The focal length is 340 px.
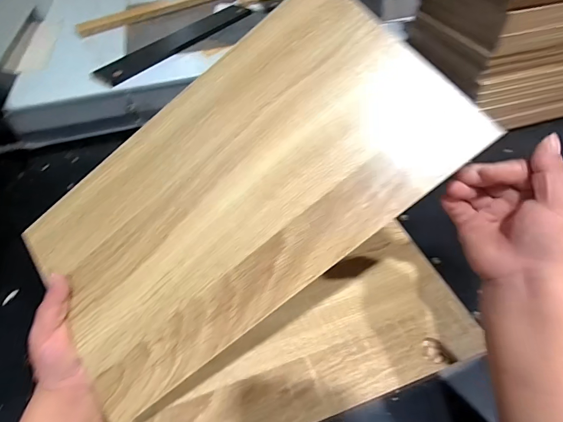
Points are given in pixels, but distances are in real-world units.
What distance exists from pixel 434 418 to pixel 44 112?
679 mm

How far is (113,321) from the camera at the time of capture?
0.288m

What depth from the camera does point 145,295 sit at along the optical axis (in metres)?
0.285

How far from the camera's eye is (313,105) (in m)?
0.271

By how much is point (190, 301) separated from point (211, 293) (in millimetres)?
19

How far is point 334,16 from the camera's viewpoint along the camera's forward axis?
0.891 feet

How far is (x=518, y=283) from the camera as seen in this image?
0.887 ft

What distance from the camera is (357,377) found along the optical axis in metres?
0.361

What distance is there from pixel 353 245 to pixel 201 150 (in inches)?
5.73

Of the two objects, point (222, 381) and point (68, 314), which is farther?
point (222, 381)

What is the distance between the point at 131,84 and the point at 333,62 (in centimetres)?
44.5

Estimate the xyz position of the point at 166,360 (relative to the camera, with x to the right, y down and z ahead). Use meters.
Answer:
(-0.092, 0.117, 0.277)

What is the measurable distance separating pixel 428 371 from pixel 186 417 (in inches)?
9.42

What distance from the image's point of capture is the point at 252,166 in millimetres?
277

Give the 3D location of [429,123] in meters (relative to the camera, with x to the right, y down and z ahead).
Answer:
(0.104, -0.063, 0.246)

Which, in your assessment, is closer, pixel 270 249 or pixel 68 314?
pixel 270 249

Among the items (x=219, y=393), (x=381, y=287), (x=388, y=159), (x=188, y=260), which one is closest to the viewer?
(x=388, y=159)

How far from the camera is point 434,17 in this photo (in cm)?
57.8

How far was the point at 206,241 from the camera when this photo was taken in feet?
0.918

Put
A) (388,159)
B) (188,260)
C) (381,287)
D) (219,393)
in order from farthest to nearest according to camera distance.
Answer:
(381,287) > (219,393) > (188,260) > (388,159)

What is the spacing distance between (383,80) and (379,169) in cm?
6.9

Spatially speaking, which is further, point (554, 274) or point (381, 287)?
point (381, 287)

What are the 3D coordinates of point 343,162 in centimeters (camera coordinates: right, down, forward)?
(4.6, -3.8, 26.1)
